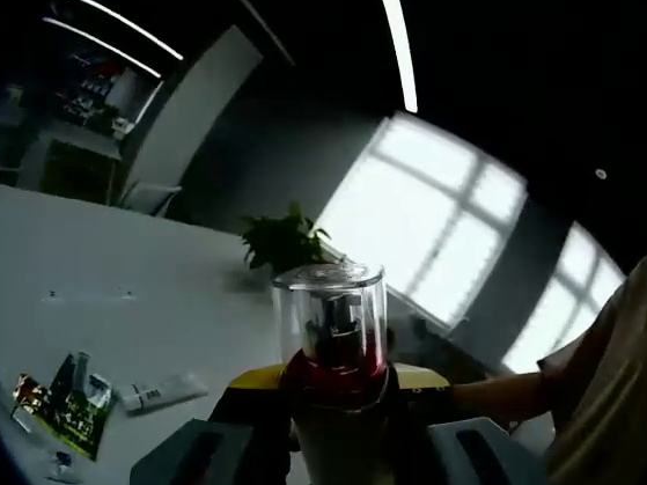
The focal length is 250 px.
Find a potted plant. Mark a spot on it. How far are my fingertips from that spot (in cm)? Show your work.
Where the fingertips would meet: pixel (324, 357), depth ≈ 12.4 cm
Potted plant: pixel (284, 243), depth ≈ 97.6 cm
Forward = object depth - fingertip depth = 97.6 - 12.4 = 85.2 cm
Right of the fingertips ≈ -18.1 cm
Down from the fingertips ≈ -12.6 cm
Distance = √(forward² + right² + down²) = √(85.2² + (-18.1)² + (-12.6)²) = 88.0 cm
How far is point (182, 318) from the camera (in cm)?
53.6
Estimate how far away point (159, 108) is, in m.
1.621
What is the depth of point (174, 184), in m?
2.328
